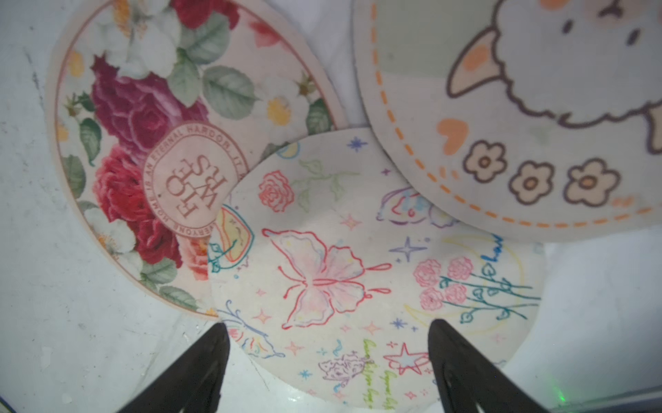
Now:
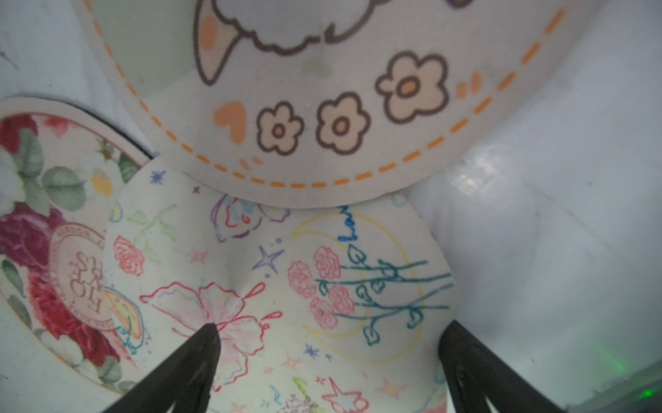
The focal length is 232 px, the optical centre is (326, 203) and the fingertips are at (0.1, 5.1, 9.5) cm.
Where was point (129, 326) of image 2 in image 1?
[229, 247]
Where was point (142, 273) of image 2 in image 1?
[282, 211]
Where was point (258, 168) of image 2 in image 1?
[451, 180]
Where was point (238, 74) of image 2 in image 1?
[479, 103]
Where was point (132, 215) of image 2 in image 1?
[307, 161]
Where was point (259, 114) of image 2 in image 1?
[476, 142]
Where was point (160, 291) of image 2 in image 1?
[290, 233]
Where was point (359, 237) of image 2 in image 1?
[498, 261]
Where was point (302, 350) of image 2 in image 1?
[389, 321]
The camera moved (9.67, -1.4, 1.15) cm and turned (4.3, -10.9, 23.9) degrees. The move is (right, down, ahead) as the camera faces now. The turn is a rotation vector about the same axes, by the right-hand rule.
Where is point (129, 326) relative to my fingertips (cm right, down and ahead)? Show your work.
Match in image 1: (229, 247)
Lens distortion: small
Without the rotation = (229, 247) rotated by (-4.3, 10.9, -23.9) degrees = (303, 288)
Shift in x = 303 - 129 = 174 px
Pixels from centre = 303 - 326 = -23 px
Depth = (focal length * move right - pixels from centre * move ahead) / shift = (232 * 9.67 - (-23) * 1.15) / 174 = (2243.44 - (-26.45)) / 174 = 2269.89 / 174 = 13.0 cm
Right of the camera: about -11.1 cm
Down from the camera: about 6.4 cm
From the fingertips = (right, down, depth) - fingertips = (-11.1, 6.4, 13.0) - (0.1, 5.1, 9.5) = (-11.2, 1.3, 3.5) cm
Would the fingertips close on that exact spot? no
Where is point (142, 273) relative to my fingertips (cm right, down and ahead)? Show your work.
Match in image 1: (282, 211)
Lens distortion: small
Without the rotation = (282, 211) rotated by (-4.3, 10.9, -23.9) degrees = (336, 236)
Shift in x = 336 - 142 = 194 px
Pixels from centre = 336 - 326 = 10 px
Depth = (focal length * move right - pixels from centre * move ahead) / shift = (232 * 9.67 - 10 * 1.15) / 194 = (2243.44 - 11.5) / 194 = 2231.94 / 194 = 11.5 cm
Right of the camera: about -9.1 cm
Down from the camera: about 3.3 cm
From the fingertips = (right, down, depth) - fingertips = (-9.1, 3.3, 11.5) - (0.1, 5.1, 9.5) = (-9.2, -1.8, 2.0) cm
Would the fingertips close on that exact spot? no
